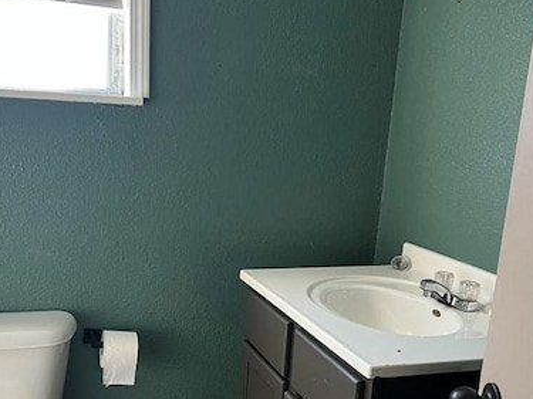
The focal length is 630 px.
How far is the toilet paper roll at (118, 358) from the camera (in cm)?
188.0
